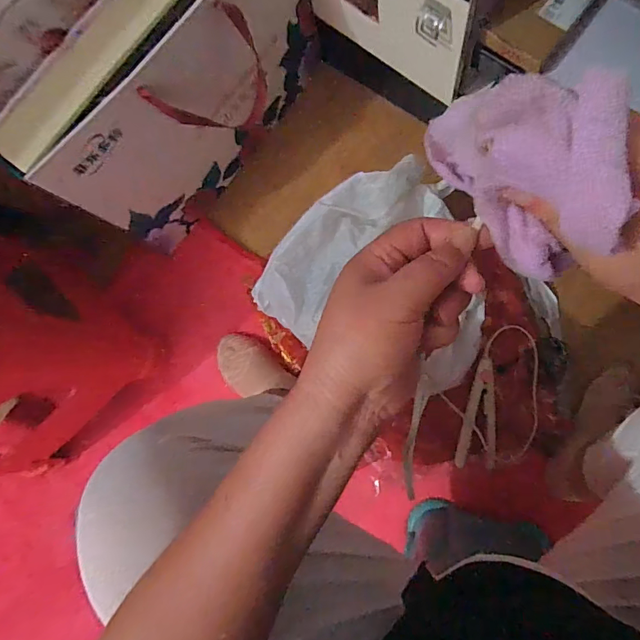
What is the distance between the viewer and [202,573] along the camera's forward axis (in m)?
0.24

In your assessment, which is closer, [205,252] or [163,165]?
[163,165]

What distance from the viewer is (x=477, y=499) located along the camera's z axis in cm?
66.0

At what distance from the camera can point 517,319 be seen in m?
0.62

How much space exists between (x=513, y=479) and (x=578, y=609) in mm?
301

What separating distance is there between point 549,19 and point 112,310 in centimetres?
79.9

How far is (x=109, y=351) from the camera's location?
2.604ft

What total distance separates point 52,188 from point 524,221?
578 millimetres

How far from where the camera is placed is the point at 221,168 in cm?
77.2

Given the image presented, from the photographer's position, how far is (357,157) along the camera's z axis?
817 mm

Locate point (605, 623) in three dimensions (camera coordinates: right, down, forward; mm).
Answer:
(230, 244, 322)

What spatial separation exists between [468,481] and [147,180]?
2.231 ft

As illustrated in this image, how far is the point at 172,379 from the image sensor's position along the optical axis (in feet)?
2.76

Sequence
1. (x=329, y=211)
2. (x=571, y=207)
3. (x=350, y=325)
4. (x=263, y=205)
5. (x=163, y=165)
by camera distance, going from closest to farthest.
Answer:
(x=571, y=207) → (x=350, y=325) → (x=329, y=211) → (x=163, y=165) → (x=263, y=205)

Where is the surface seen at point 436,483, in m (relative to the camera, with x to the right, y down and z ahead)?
(0.193, 0.264, 0.683)

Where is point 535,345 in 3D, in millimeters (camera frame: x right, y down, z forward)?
(327, 38, 607)

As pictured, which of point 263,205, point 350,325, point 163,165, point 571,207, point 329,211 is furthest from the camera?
point 263,205

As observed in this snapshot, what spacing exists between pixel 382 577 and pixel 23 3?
712 millimetres

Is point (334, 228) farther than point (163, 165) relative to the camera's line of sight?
No

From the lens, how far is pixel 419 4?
0.52 meters

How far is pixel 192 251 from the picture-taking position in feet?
2.69

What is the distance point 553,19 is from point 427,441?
628 millimetres

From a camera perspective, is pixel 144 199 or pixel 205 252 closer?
pixel 144 199
